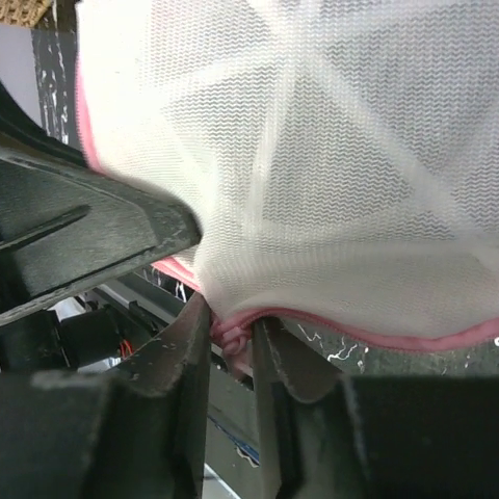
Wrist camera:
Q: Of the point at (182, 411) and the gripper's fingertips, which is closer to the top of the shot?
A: the gripper's fingertips
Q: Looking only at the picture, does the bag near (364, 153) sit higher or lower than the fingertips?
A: higher
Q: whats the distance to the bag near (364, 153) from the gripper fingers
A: approx. 7.5 centimeters
